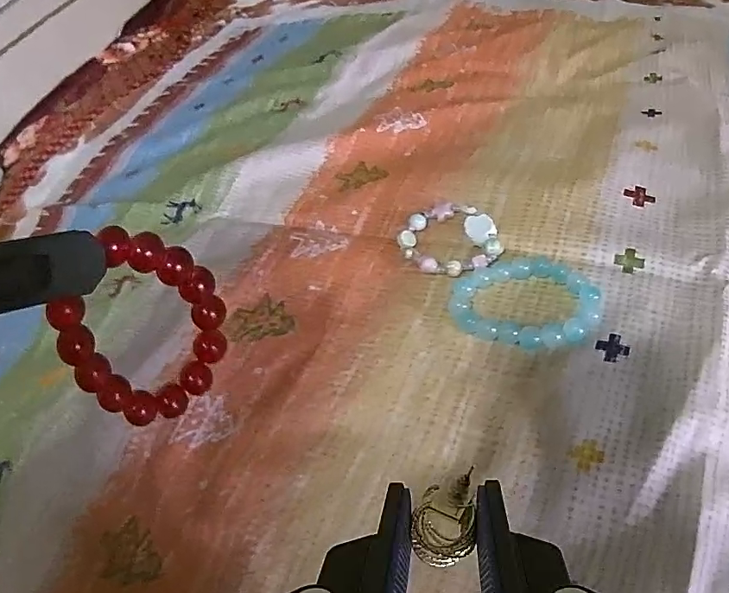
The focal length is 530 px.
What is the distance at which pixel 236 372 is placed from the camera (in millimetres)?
287

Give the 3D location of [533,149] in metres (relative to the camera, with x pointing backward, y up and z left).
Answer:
(-0.347, 0.104, -0.113)

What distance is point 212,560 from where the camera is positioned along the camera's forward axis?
21.6cm

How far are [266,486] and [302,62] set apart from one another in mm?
483

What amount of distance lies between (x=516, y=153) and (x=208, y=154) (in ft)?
0.918

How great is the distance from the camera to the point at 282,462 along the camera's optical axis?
0.241 meters

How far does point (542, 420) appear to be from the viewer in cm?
21.8

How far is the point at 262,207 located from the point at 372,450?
221 mm

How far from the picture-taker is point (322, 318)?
0.297 m

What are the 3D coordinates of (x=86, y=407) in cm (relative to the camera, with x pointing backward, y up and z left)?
(-29.9, -6.2, 17.8)

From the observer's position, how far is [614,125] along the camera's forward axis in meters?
0.346

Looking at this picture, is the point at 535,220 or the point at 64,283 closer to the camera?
the point at 64,283

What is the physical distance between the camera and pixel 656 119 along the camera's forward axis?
340 millimetres

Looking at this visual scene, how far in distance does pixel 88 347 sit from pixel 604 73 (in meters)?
0.438

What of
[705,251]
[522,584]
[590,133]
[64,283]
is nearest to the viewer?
[522,584]

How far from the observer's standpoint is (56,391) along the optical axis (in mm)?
320

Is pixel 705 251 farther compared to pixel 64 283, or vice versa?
pixel 705 251

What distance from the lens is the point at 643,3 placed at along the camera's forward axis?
50.0 centimetres

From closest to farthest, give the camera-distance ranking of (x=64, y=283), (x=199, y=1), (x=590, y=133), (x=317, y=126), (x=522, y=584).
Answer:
(x=522, y=584)
(x=64, y=283)
(x=590, y=133)
(x=317, y=126)
(x=199, y=1)

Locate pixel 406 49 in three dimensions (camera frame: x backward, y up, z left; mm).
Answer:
(-509, 257, -34)

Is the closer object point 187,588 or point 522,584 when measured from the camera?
point 522,584

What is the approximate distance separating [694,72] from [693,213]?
0.214m

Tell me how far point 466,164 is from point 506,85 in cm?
12.4
